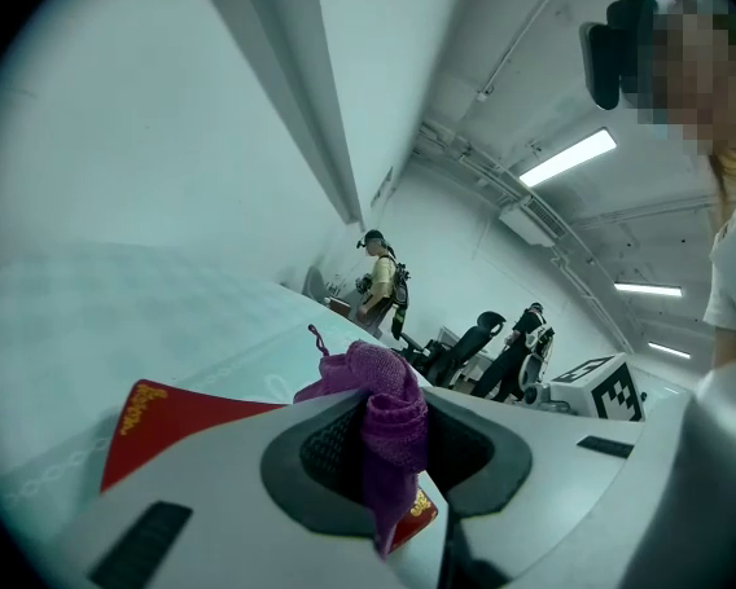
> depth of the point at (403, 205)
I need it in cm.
~290.3 centimetres
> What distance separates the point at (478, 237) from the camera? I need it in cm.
~291.2 centimetres
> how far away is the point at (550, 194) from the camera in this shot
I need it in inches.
~80.3 inches
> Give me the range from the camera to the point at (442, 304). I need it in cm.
~301.2 centimetres
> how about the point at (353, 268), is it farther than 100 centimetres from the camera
yep
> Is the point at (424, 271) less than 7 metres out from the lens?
yep
